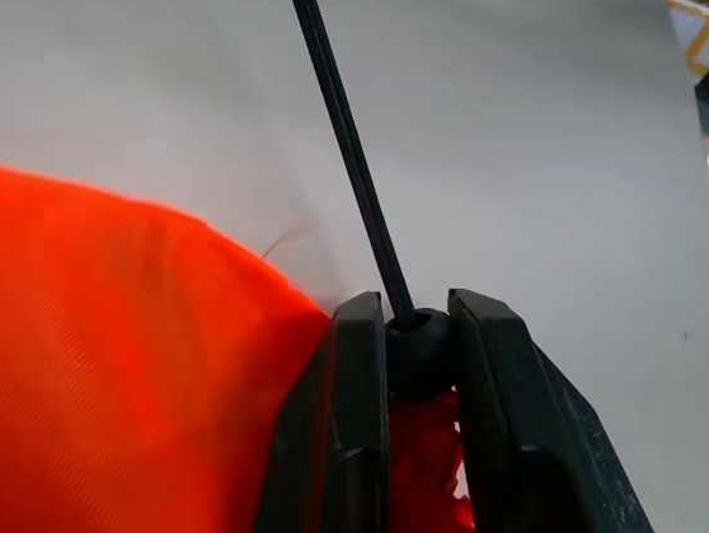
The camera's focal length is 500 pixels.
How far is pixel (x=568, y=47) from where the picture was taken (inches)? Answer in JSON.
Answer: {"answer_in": 7.0}
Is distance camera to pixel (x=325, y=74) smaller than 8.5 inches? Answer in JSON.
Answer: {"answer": true}
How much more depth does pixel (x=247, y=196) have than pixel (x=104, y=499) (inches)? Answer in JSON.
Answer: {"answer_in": 1.7}
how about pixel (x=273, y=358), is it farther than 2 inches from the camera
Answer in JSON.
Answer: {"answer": true}
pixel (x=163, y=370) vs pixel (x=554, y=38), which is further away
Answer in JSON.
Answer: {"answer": "pixel (x=554, y=38)"}
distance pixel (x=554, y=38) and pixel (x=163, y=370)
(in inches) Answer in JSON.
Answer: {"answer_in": 6.7}
